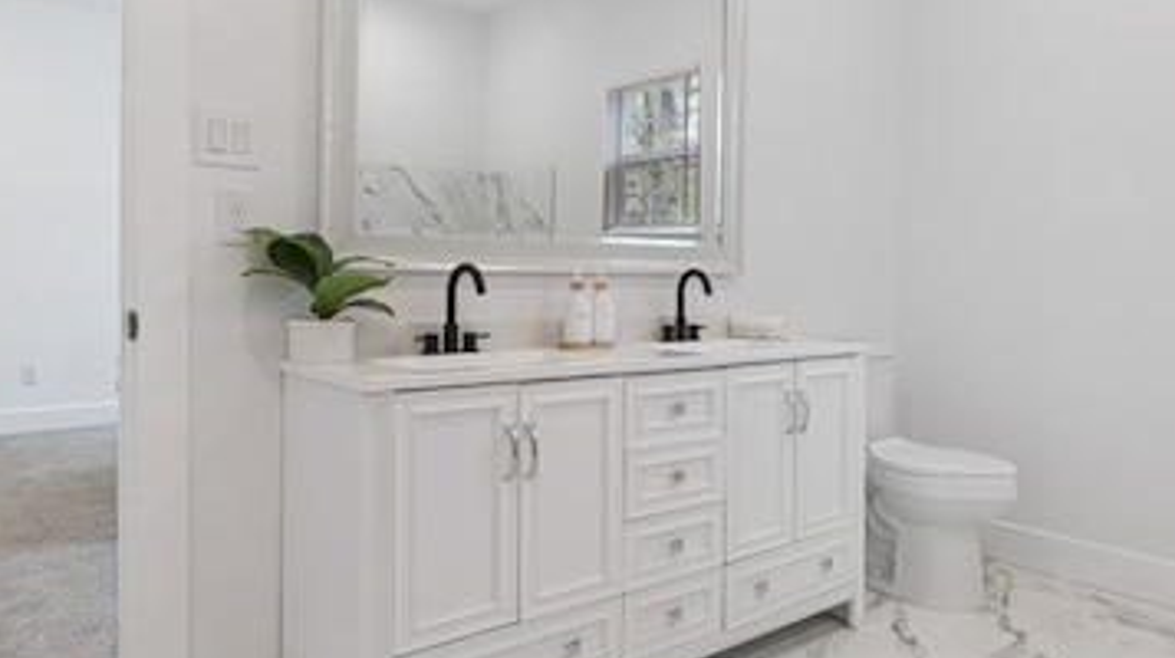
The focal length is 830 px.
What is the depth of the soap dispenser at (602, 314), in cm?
228.1
